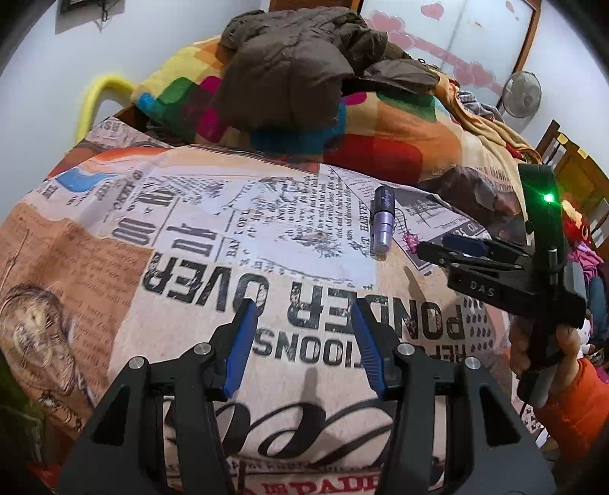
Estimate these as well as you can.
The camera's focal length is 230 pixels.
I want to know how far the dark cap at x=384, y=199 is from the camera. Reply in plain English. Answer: Seen from the camera, the dark cap at x=384, y=199 lies at a depth of 254 mm.
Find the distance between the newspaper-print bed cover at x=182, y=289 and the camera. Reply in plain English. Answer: The estimated depth of the newspaper-print bed cover at x=182, y=289 from the camera is 184 mm.
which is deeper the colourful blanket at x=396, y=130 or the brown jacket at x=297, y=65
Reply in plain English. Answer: As for the colourful blanket at x=396, y=130 and the brown jacket at x=297, y=65, the farther away is the colourful blanket.
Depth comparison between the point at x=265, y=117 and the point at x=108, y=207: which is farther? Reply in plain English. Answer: From the camera's viewpoint, the farther of the point at x=265, y=117 and the point at x=108, y=207 is the point at x=265, y=117.
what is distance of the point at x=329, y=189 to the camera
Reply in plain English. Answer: The photo places the point at x=329, y=189 at a depth of 286 mm.
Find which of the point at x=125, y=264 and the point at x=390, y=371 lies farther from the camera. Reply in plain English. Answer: Of the point at x=125, y=264 and the point at x=390, y=371, the one sitting further away is the point at x=125, y=264.
